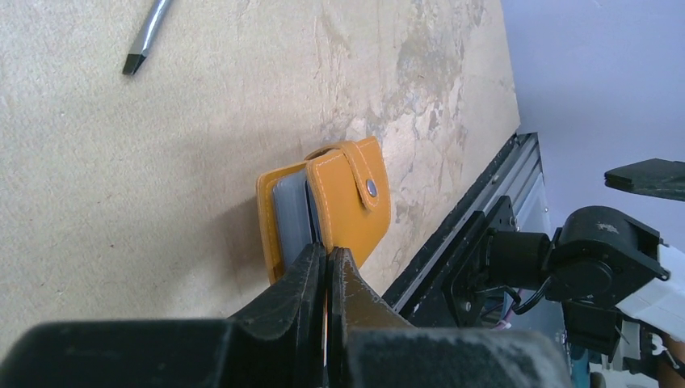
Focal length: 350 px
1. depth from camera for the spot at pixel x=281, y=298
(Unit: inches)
Approximately 3.5 in.
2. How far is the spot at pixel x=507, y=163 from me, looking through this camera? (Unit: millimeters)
Approximately 501 mm.
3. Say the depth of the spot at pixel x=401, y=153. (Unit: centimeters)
Approximately 29.6 cm.
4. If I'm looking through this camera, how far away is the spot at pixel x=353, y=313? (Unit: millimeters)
Approximately 78 mm.
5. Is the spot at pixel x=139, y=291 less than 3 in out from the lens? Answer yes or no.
No.
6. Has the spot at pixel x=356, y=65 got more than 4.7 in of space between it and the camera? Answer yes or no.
Yes.
